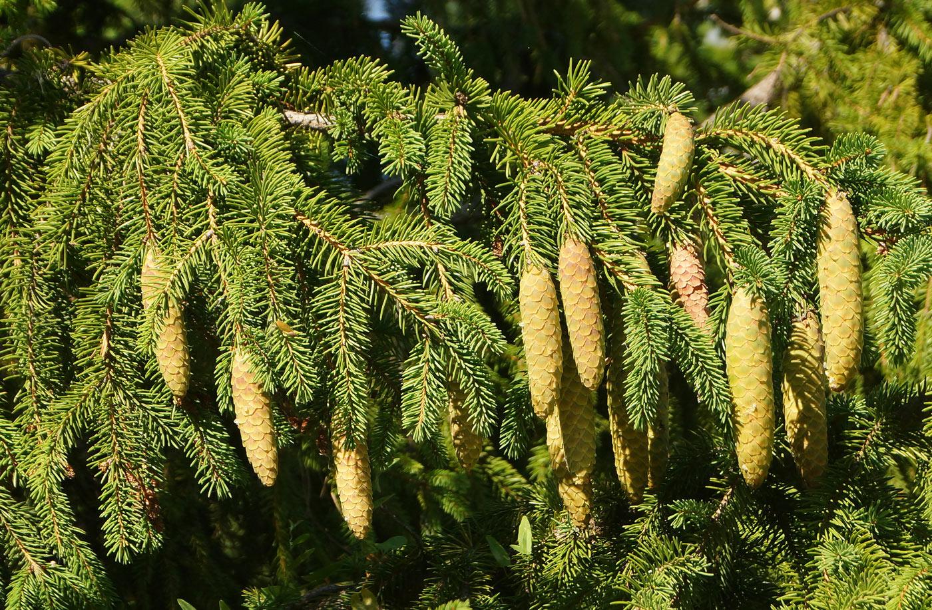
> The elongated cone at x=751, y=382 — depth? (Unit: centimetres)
73.7 centimetres
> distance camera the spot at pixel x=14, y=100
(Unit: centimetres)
94.0 centimetres
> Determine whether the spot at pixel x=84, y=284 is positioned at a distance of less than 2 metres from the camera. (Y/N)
Y
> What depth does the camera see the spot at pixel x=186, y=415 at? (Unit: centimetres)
90.0 centimetres
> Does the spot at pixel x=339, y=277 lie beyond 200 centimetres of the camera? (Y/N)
N
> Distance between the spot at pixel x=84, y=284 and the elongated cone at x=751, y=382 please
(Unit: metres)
0.524 metres
